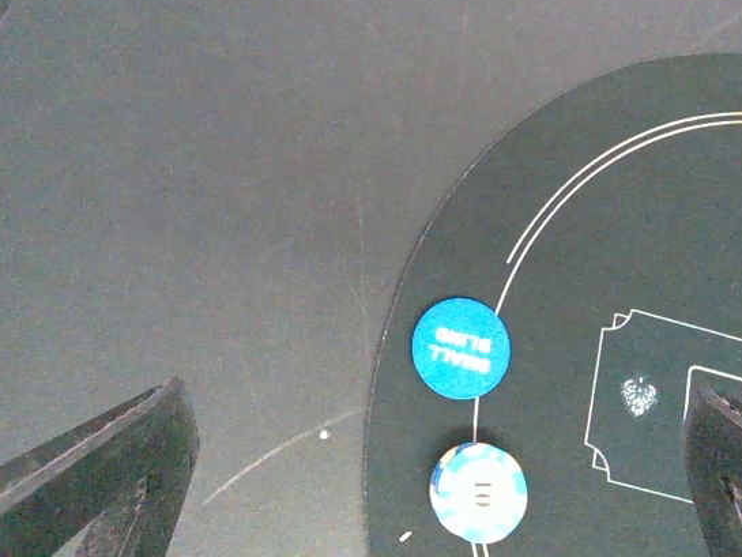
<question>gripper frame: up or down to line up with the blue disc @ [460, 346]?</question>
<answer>down</answer>
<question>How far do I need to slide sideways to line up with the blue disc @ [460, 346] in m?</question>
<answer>0.009m right</answer>
